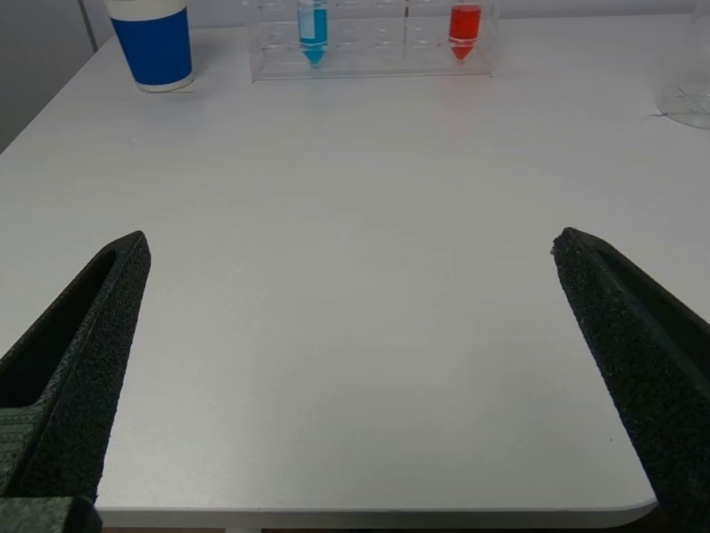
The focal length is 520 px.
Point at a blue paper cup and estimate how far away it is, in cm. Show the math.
Location: (157, 67)
Edge pixels: (118, 36), (189, 30)
Size in pixels = √((189 − 118)² + (36 − 30)²) = 71 px
True size ≈ 6.5 cm
Depth = focal length × true size / size in pixels = 520 × 6.5 / 71 = 47.6 cm
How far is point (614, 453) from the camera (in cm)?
22.0
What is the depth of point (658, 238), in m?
0.322
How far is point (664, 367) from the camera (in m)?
0.082
